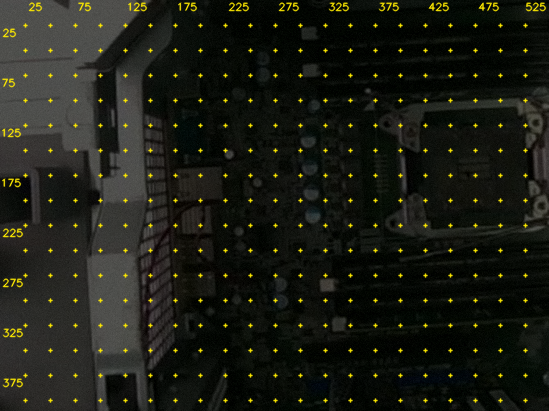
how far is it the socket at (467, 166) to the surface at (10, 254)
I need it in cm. about 26.5cm
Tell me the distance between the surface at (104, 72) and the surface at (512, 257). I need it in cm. about 24.2cm
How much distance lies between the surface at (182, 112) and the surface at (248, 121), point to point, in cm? about 3.6cm
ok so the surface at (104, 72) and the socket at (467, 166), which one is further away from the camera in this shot the socket at (467, 166)
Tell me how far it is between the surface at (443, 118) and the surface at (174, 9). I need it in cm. about 17.9cm
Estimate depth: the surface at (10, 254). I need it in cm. about 38.8cm
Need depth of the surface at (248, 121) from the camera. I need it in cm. about 36.2cm
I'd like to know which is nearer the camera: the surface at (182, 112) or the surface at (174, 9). the surface at (174, 9)
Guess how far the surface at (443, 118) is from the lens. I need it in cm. about 35.4cm
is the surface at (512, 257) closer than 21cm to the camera no
